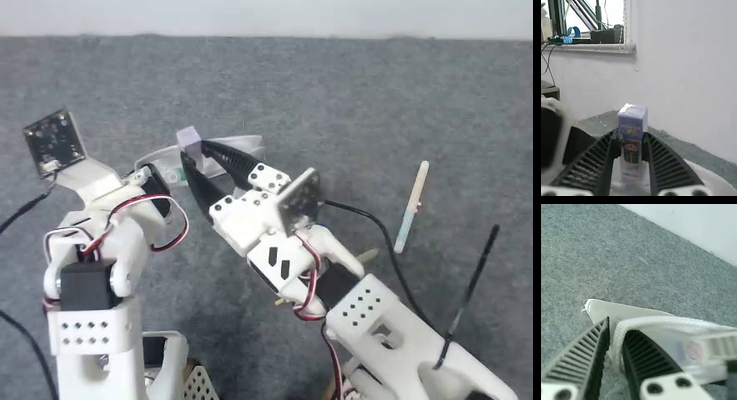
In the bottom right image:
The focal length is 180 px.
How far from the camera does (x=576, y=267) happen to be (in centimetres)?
34.6

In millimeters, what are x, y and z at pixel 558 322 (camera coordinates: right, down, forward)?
(-130, 33, 292)

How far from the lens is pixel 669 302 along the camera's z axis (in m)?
0.417

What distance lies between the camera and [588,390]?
3.15 inches

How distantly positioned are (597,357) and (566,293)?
0.247m

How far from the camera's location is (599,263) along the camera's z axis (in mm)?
373

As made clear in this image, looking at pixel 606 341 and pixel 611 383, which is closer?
pixel 606 341

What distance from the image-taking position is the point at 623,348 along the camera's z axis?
115 millimetres

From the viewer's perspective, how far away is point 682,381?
0.080 m

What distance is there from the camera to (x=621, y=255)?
407 millimetres

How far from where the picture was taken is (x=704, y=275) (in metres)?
0.495

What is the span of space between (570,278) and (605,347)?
9.77 inches

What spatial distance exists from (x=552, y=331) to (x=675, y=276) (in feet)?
0.992

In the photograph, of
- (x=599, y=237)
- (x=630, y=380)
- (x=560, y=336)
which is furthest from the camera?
(x=599, y=237)

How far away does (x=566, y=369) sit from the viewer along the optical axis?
85 mm

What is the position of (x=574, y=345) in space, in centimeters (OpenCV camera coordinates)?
(-3.6, 2.4, 10.0)

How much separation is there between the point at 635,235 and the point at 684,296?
0.620 feet

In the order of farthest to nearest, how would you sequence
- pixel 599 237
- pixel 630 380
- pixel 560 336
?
1. pixel 599 237
2. pixel 560 336
3. pixel 630 380

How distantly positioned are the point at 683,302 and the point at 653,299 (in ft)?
0.257

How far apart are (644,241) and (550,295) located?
264 millimetres

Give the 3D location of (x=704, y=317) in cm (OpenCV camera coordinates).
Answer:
(15.5, 3.6, 44.6)

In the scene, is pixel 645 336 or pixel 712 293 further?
pixel 712 293

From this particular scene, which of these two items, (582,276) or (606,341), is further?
(582,276)
